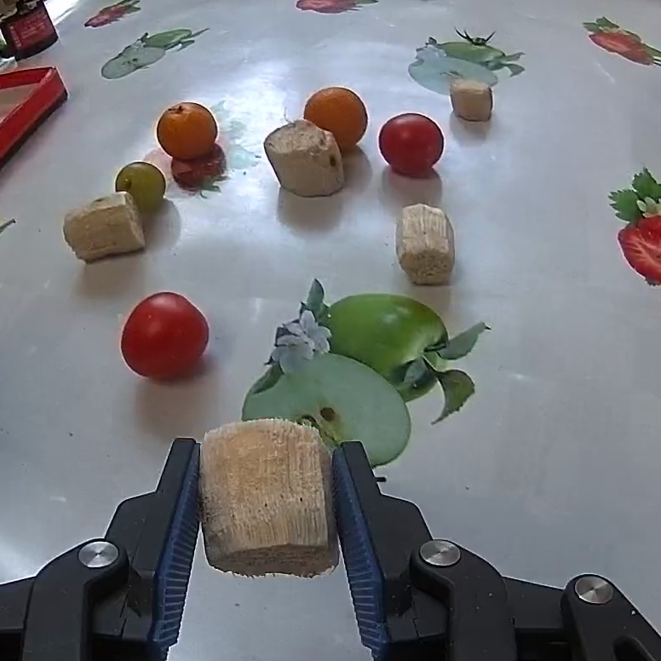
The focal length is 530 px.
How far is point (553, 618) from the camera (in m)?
0.061
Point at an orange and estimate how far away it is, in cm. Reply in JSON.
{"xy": [337, 112], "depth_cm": 25.6}
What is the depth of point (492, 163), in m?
0.250
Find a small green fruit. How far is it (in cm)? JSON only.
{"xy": [144, 181], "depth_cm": 25.6}
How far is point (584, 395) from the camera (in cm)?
16.8
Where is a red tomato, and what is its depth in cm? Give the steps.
Position in the image: (163, 330)
Opposite edges: (144, 376), (184, 297)
Apparent span = √((184 − 144)² + (376 − 297)²) = 89 px
True span ≈ 3.4 cm
Depth = focal length × true span ÷ apparent span = 530 × 3.4 ÷ 89 = 20.2 cm
